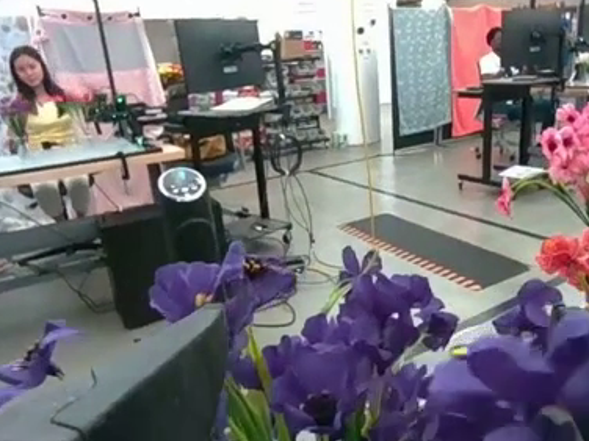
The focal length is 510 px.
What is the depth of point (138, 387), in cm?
6.9
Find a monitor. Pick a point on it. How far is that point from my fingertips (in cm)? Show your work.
Where the fingertips would meet: at (393, 326), depth ≈ 11.0 cm
Monitor: at (221, 69), depth ≈ 320.1 cm
Ahead = object depth - fingertip depth = 320.1 - 11.0 = 309.1 cm
Right of the fingertips ≈ -79.6 cm
Down from the fingertips ≈ -108.5 cm
Straight-line distance = √(ahead² + right² + down²) = √(309.1² + (-79.6)² + (-108.5)²) = 337.1 cm
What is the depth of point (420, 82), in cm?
563.8
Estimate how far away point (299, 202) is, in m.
4.439
